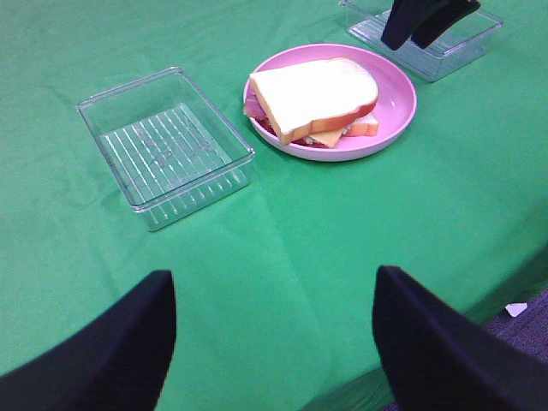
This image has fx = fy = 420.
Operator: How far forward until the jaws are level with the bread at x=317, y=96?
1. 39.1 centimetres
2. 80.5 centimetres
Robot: 1
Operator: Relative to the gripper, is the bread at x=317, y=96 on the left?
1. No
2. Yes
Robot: 1
